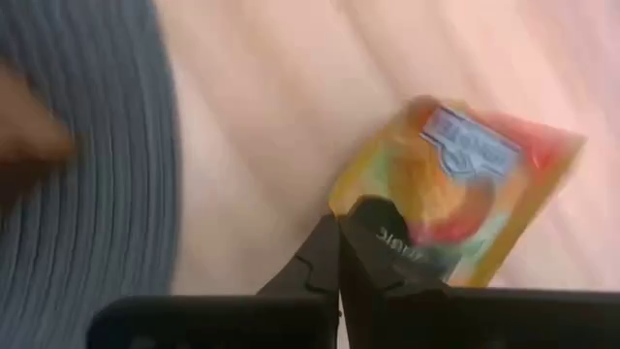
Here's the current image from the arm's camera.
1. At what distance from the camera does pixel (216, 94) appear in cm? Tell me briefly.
That's 10.5 cm.
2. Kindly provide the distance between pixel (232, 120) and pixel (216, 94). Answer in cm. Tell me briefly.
It's about 1.0 cm.
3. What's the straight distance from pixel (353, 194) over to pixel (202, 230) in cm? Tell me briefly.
It's about 5.2 cm.
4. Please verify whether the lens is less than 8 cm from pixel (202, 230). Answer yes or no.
no
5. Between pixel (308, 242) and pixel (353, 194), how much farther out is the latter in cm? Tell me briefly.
2.3 cm farther.
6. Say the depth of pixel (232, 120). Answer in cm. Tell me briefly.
Depth: 10.5 cm.
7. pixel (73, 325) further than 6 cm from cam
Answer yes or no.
yes
